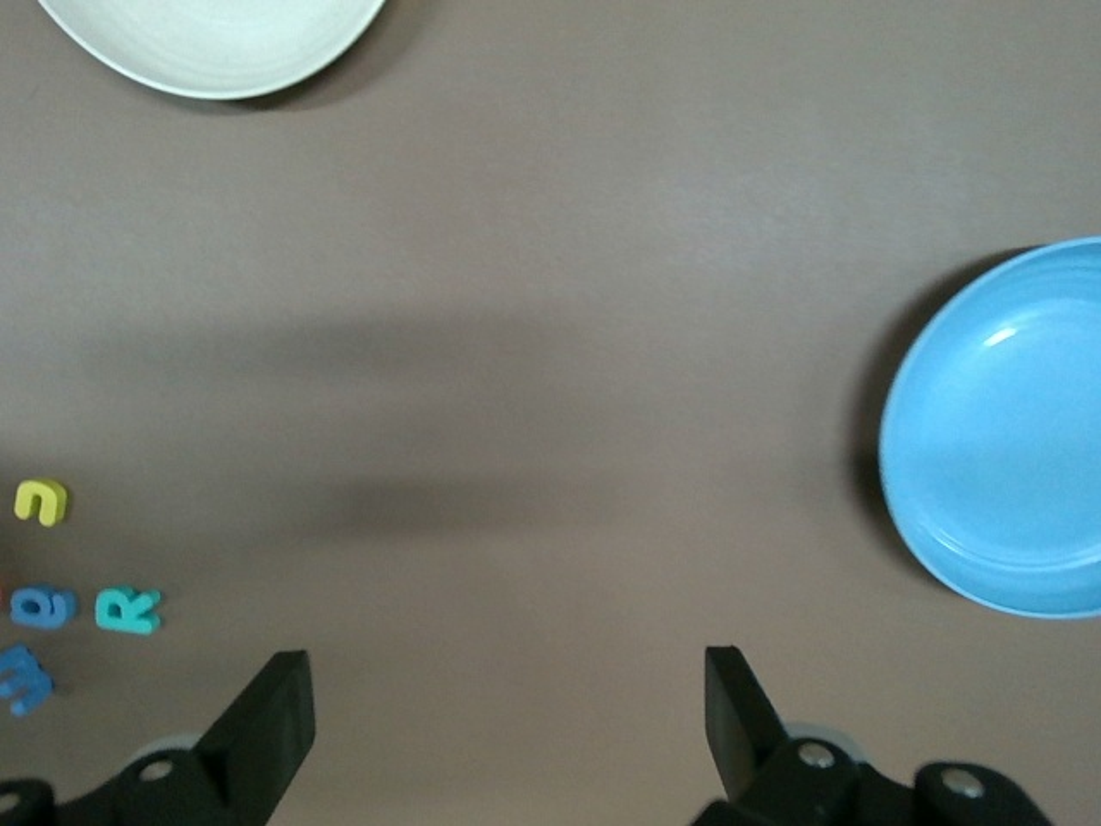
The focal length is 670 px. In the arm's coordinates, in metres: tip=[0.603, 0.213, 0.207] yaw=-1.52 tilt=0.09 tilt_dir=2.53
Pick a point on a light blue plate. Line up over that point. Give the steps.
Light blue plate: pixel (991, 417)
Spot straight below the gripper: (552, 453)
Gap right in the picture ≈ 0.234 m
Gap up in the picture ≈ 0.019 m
Picture right, in the arm's axes = (cos(yaw), sin(yaw)) = (cos(-1.52), sin(-1.52)) = (0.051, -0.999)
Picture up, in the arm's axes = (-sin(yaw), cos(yaw)) = (0.999, 0.051)
Move = gap right × picture right + gap up × picture up = 0.234 × (0.051, -0.999) + 0.019 × (0.999, 0.051) = (0.031, -0.233) m
New position = tip + move = (0.603, 0.213) + (0.031, -0.233) = (0.634, -0.020) m
Length of the move = √(0.031² + (-0.233)²) = 0.235 m
Lined up to begin with (within 0.02 m)? 0.235 ≥ 0.02, so no
